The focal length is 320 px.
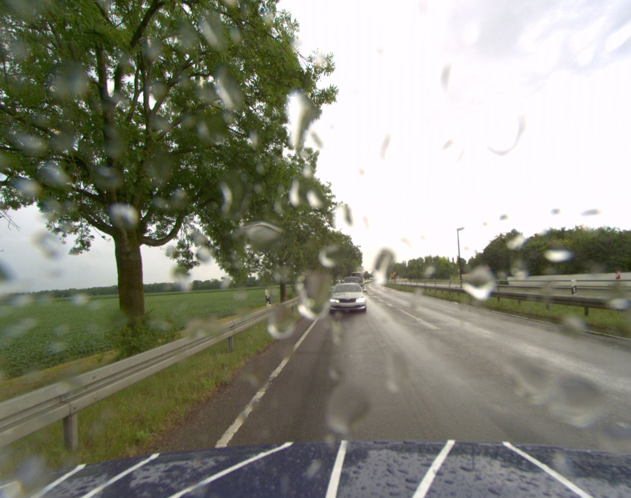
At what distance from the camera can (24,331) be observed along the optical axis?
94.8 ft

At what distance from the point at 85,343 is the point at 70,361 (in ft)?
12.3

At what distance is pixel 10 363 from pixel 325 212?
1988 cm

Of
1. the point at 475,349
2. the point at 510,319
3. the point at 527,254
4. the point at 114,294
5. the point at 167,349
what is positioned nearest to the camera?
the point at 475,349

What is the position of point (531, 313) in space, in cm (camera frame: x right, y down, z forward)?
(848, 252, 1138)

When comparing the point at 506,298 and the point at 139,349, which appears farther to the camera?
the point at 506,298

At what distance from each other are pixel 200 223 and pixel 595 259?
1074 inches

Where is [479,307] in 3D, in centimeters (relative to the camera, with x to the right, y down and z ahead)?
(852, 302, 1529)

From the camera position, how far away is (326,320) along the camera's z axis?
12.8 meters

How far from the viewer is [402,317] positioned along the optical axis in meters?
12.5

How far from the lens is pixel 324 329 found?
10.5m

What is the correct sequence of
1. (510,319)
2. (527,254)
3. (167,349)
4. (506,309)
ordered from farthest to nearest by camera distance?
1. (527,254)
2. (506,309)
3. (510,319)
4. (167,349)

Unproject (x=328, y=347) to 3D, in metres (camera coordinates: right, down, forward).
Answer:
(0.37, 2.50, 7.75)

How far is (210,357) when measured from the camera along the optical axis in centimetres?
660

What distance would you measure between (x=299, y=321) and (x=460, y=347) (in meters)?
6.88

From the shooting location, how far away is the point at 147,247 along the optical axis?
1002cm

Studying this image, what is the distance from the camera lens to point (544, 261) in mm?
27196

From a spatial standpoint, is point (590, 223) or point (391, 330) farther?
point (590, 223)

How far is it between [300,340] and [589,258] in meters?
25.7

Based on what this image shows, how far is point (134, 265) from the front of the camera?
9.05m

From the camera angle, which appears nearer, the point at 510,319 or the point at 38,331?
the point at 510,319

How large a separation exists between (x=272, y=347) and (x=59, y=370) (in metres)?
8.67

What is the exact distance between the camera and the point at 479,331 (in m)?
8.79
